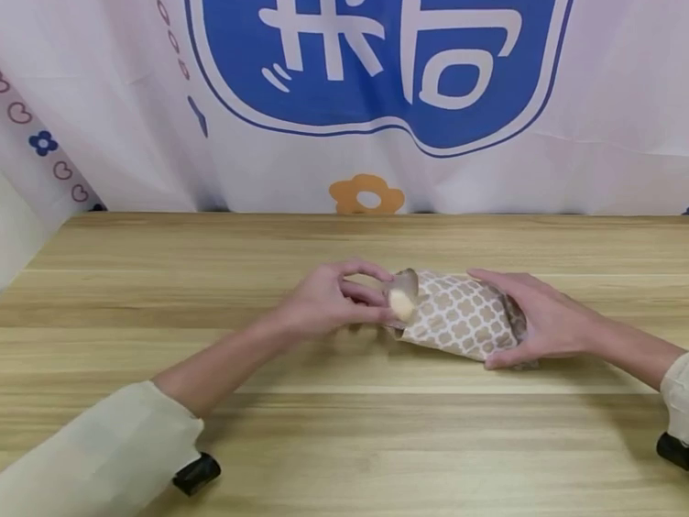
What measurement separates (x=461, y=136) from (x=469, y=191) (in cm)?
11.6

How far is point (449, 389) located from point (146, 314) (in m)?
0.358

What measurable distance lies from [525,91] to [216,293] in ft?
1.483

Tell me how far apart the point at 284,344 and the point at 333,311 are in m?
0.052

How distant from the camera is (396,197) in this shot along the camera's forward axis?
0.617m

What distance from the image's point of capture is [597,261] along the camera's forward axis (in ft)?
1.747

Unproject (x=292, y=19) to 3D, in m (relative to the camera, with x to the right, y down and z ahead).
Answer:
(-0.048, -0.251, 0.426)

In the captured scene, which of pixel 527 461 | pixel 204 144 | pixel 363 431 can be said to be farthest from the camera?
pixel 204 144

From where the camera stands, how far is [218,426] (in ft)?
1.470

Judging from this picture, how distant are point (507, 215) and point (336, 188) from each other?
0.250 meters

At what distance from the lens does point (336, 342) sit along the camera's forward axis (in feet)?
1.626

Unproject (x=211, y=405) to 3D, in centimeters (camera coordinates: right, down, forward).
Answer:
(-10.3, 13.0, 38.3)

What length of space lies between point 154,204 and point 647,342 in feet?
2.090

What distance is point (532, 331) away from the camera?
419mm

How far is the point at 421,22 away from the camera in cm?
39.0

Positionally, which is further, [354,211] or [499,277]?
[354,211]

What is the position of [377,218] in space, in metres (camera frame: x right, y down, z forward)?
(0.048, -0.064, 0.635)

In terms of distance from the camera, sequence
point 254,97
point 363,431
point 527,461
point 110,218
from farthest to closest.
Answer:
point 110,218 → point 254,97 → point 363,431 → point 527,461

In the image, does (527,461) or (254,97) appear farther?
(254,97)

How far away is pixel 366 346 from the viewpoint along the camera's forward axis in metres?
0.487

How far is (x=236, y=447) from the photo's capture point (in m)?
0.432

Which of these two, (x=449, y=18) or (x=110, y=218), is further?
(x=110, y=218)

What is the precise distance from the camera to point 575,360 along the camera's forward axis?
1.423ft
